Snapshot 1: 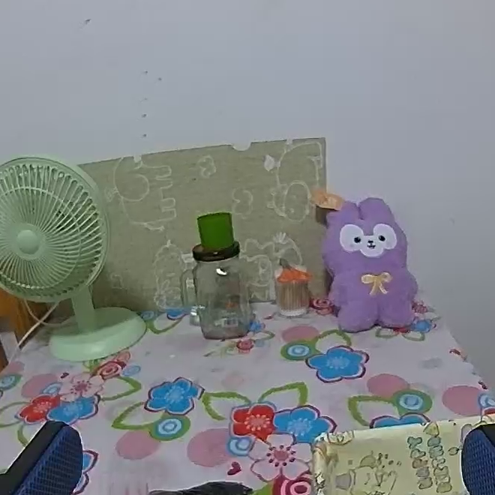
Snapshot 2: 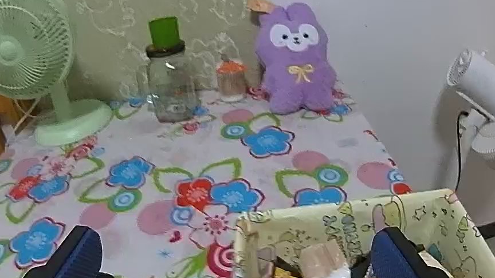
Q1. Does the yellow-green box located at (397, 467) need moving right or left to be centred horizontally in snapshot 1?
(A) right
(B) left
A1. (B) left

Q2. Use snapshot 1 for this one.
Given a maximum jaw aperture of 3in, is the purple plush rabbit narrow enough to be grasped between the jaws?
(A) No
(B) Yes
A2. (A) No

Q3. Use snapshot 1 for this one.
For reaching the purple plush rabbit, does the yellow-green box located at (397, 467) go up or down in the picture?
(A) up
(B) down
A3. (A) up

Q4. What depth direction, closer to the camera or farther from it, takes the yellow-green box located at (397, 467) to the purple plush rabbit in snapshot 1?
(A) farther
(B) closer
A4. (A) farther

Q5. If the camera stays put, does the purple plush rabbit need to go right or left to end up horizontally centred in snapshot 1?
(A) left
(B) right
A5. (A) left

